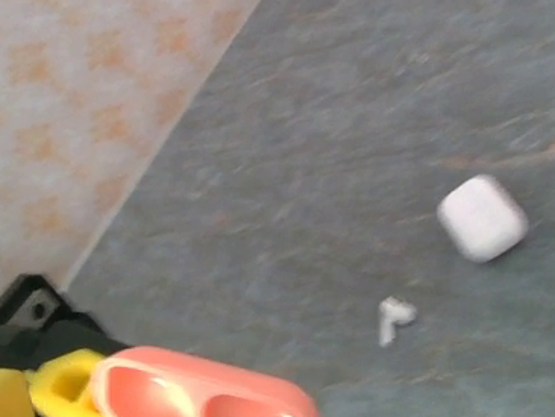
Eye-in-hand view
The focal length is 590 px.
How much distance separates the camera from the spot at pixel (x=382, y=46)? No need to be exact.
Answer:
Approx. 58 cm
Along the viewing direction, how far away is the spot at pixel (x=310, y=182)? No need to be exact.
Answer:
Approx. 54 cm
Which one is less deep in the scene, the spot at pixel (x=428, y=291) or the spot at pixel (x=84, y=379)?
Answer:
The spot at pixel (x=84, y=379)
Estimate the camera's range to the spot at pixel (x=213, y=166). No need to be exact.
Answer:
Approx. 64 cm
